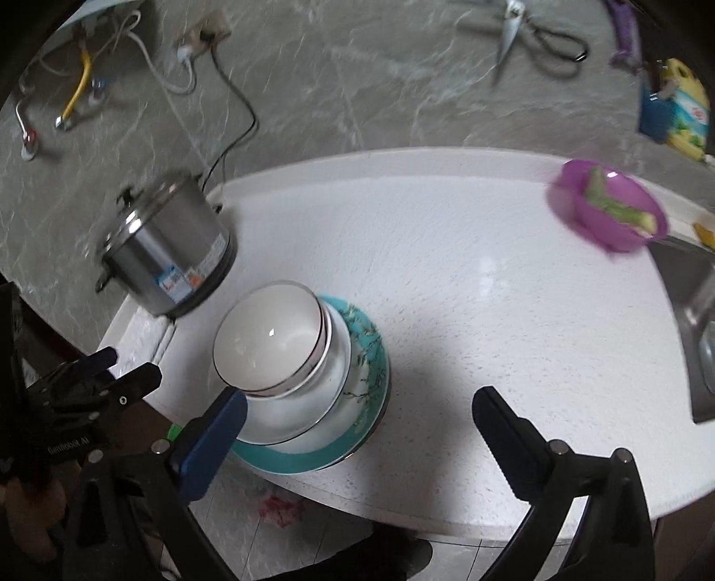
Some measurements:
### In this picture, how far from the camera is the bowls located at 268,334?
27cm.

### is the teal plate located at 371,349 closer than 13cm to the camera
Reply YES or NO.
NO

### The bowls located at 268,334 to the teal plate located at 371,349, how far?
Close to 11cm.

### Is the surface at 251,267 more in the foreground than the surface at 376,387? Reply YES or NO.
NO

### What depth does the camera see the surface at 216,223 at?
About 45cm.

### If I drew a straight line from the surface at 511,205 to the surface at 216,223, how long would it be?
~55cm

